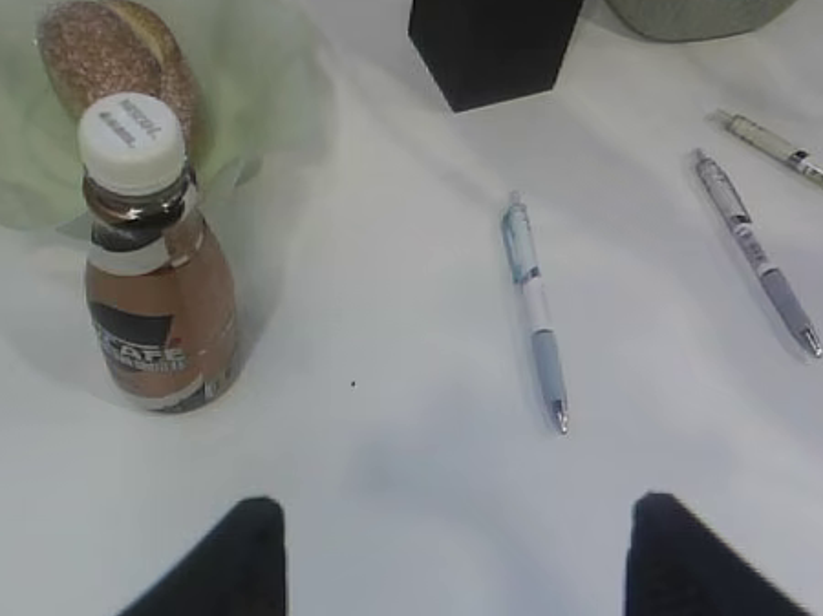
Q1. How much jaw opening does the bottle seen at [160, 293] require?
A1. 4.8 cm

Q2. Estimate, in the real 3D scene, the distance from the bottle seen at [160, 293] to the blue pen seen at [518, 233].
A2. 21.6 cm

